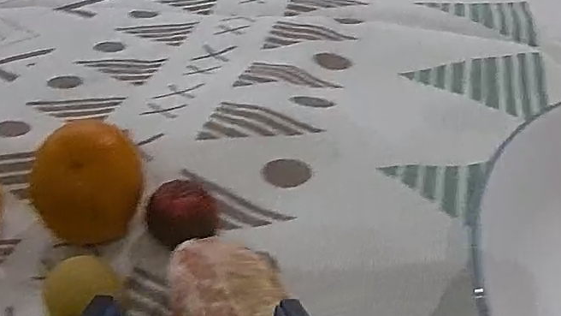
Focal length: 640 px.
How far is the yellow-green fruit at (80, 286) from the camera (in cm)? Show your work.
True size: about 2.4 cm
Edge pixels: (45, 305), (113, 269)
Size in pixels = sqrt((113 - 45)^2 + (305 - 269)^2) = 77 px
Distance from the camera = focal length * true size / size in pixels = 640 * 2.4 / 77 = 19.9 cm
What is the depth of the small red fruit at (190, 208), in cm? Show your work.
True size: about 2.4 cm
Edge pixels: (146, 221), (214, 201)
Size in pixels = sqrt((214 - 146)^2 + (221 - 201)^2) = 71 px
Distance from the camera = focal length * true size / size in pixels = 640 * 2.4 / 71 = 21.6 cm
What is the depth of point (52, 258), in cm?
22.3
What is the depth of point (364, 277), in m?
0.197
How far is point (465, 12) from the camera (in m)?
0.339
